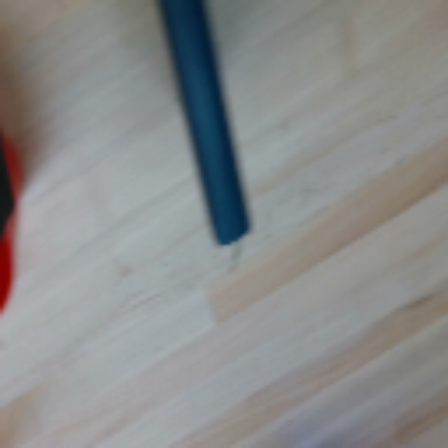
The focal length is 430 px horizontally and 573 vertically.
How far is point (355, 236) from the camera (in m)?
0.389
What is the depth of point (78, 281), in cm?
35.1
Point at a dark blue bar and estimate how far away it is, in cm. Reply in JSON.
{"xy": [204, 113], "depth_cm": 18.7}
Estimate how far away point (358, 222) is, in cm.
38.5
